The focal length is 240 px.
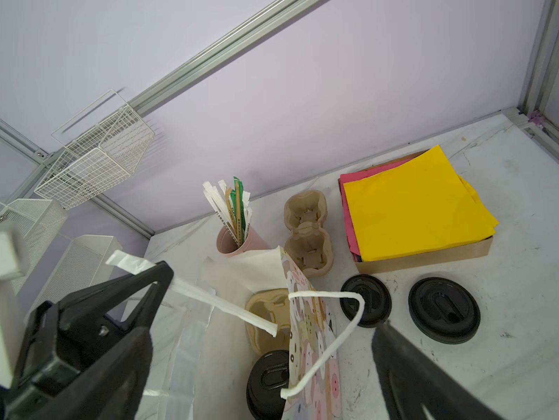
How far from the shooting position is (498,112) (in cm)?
57.9

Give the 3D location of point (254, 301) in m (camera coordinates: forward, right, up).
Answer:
(0.389, -0.044, -0.140)

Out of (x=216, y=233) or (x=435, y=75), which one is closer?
(x=435, y=75)

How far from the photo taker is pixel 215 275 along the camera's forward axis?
32.5 centimetres

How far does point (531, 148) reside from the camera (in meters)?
0.492

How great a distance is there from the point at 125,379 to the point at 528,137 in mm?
715

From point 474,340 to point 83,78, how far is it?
0.871 m

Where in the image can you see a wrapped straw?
[226, 309]

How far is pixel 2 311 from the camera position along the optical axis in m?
0.128

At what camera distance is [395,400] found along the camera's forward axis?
87mm

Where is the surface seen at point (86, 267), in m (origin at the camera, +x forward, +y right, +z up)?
(0.676, -0.594, -0.166)

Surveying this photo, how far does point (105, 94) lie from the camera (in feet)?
1.598

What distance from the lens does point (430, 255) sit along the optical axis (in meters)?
0.434

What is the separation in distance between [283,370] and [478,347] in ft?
0.930

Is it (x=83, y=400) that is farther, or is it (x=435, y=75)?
(x=435, y=75)

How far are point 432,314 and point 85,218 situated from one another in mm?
951

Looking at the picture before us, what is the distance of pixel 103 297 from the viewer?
17.0 cm

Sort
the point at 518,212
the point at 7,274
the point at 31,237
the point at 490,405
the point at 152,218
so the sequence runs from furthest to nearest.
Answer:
the point at 152,218 > the point at 31,237 > the point at 518,212 > the point at 490,405 > the point at 7,274
